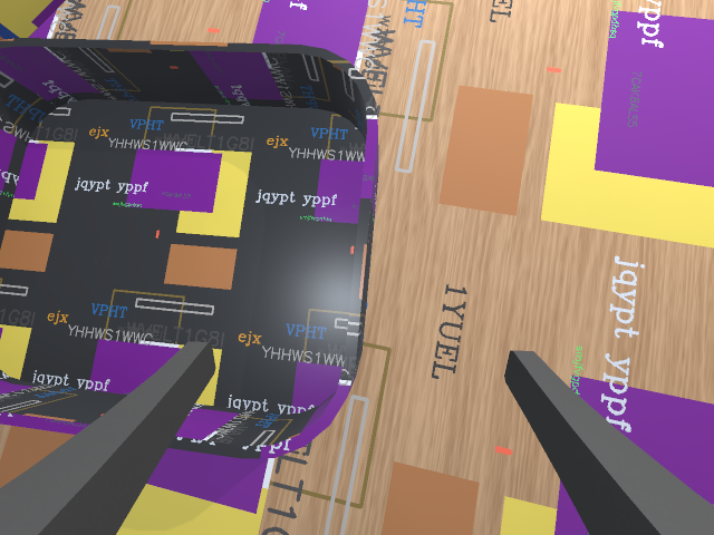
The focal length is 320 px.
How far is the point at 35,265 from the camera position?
0.209 m

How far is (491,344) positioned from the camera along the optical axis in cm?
18.3

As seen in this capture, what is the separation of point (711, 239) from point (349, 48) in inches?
9.73

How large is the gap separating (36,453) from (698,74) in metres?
0.464

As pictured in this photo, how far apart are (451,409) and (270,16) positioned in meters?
0.284

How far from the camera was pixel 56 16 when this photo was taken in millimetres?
240

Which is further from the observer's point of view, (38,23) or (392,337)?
(38,23)

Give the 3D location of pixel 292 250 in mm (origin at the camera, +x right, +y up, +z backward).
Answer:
(-39, 11, -197)

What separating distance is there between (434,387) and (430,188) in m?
0.118

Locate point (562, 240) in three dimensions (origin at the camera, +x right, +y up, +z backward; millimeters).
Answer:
(121, 16, -189)

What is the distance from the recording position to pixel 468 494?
173 millimetres

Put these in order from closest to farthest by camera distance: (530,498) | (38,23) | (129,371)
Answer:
(530,498)
(129,371)
(38,23)

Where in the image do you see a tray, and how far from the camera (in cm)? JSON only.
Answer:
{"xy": [184, 232], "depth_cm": 20.4}

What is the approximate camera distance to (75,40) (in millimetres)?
177

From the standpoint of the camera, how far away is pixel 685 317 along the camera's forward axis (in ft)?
0.583

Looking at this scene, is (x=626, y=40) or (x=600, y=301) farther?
(x=626, y=40)

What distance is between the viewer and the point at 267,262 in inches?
7.76

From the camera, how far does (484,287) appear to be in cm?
18.8
